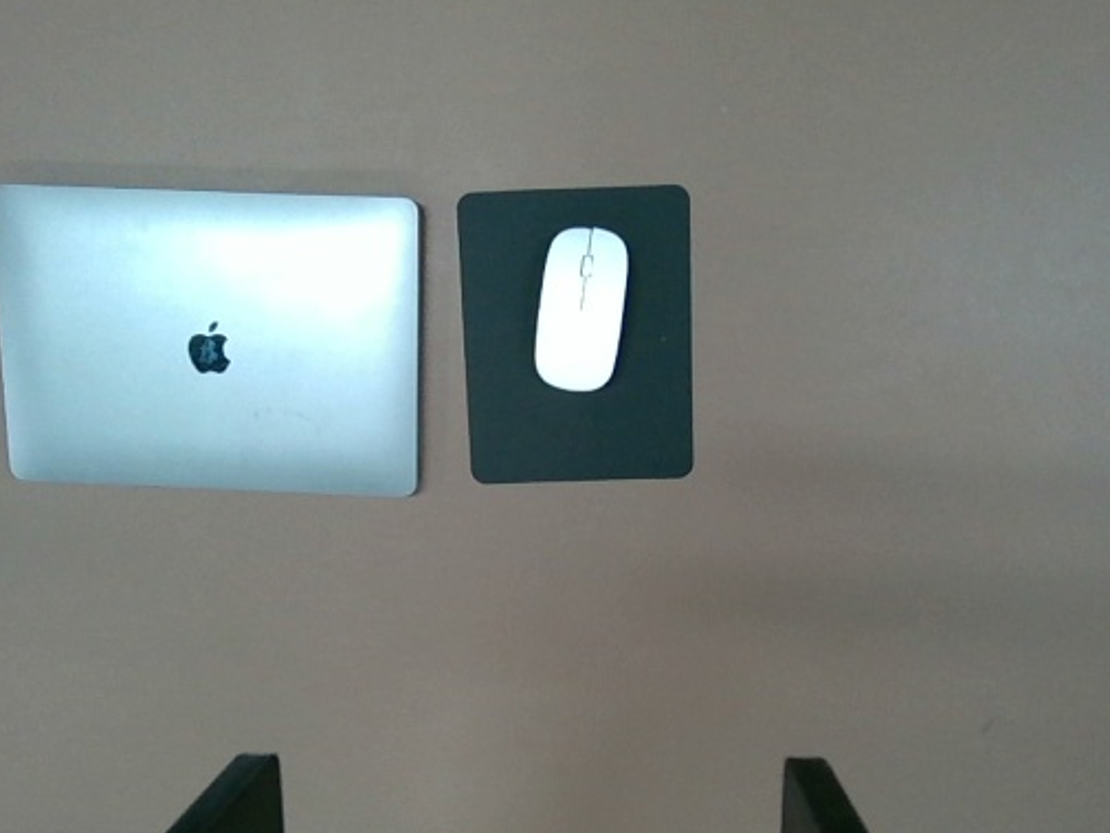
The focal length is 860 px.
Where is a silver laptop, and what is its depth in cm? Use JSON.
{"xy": [205, 339], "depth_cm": 60.9}
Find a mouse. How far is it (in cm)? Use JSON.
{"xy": [585, 267], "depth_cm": 58.8}
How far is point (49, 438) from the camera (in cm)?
62.5
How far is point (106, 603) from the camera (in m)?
0.65
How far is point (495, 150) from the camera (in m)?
0.59
